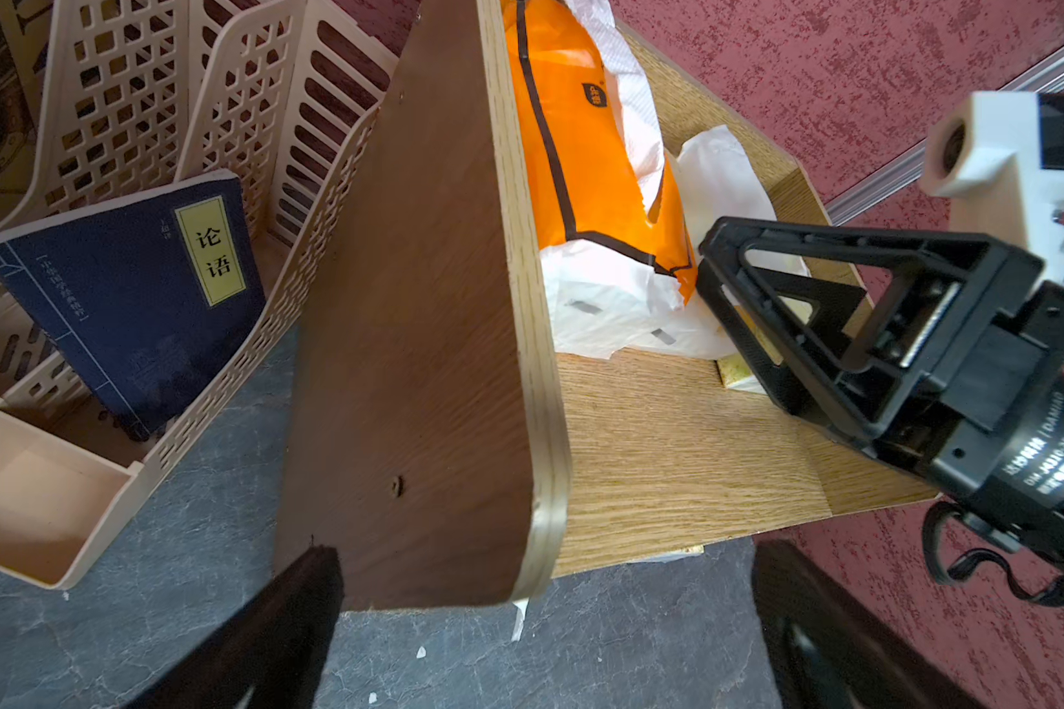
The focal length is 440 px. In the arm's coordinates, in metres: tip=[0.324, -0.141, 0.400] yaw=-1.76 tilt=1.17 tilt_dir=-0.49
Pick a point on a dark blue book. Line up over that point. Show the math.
Dark blue book: pixel (133, 277)
Where the gripper would land: (549, 564)
Error right in the picture ≈ -0.161 m
Error up in the picture ≈ 0.177 m
Picture right, in the arm's axes = (cos(yaw), sin(yaw)) = (cos(-1.76), sin(-1.76)) = (-0.188, -0.982)
Picture up, in the arm's axes = (-sin(yaw), cos(yaw)) = (0.982, -0.188)
Move = error right × picture right + error up × picture up = -0.161 × (-0.188, -0.982) + 0.177 × (0.982, -0.188) = (0.204, 0.125) m
Goal = tip + move = (0.324, -0.141) + (0.204, 0.125) = (0.528, -0.016) m
Length of the move = √(0.204² + 0.125²) = 0.239 m
Lined up before moving (within 0.02 m)? 0.239 ≥ 0.02, so no
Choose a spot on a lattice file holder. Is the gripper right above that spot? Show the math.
Lattice file holder: pixel (210, 67)
Where the gripper would land: (549, 564)
Error right in the picture ≈ -0.150 m
Error up in the picture ≈ 0.249 m
Picture right, in the arm's axes = (cos(yaw), sin(yaw)) = (cos(-1.76), sin(-1.76)) = (-0.188, -0.982)
Picture up, in the arm's axes = (-sin(yaw), cos(yaw)) = (0.982, -0.188)
Move = error right × picture right + error up × picture up = -0.150 × (-0.188, -0.982) + 0.249 × (0.982, -0.188) = (0.273, 0.100) m
Goal = tip + move = (0.324, -0.141) + (0.273, 0.100) = (0.597, -0.041) m
Length of the move = √(0.273² + 0.100²) = 0.291 m
Lined up (within 0.02 m)? 0.291 ≥ 0.02, so no
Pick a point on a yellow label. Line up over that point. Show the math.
Yellow label: pixel (201, 217)
Where the gripper would land: (549, 564)
Error right in the picture ≈ -0.140 m
Error up in the picture ≈ 0.221 m
Picture right, in the arm's axes = (cos(yaw), sin(yaw)) = (cos(-1.76), sin(-1.76)) = (-0.188, -0.982)
Picture up, in the arm's axes = (-sin(yaw), cos(yaw)) = (0.982, -0.188)
Move = error right × picture right + error up × picture up = -0.140 × (-0.188, -0.982) + 0.221 × (0.982, -0.188) = (0.243, 0.096) m
Goal = tip + move = (0.324, -0.141) + (0.243, 0.096) = (0.567, -0.045) m
Length of the move = √(0.243² + 0.096²) = 0.261 m
Lined up before moving (within 0.02 m)? 0.261 ≥ 0.02, so no
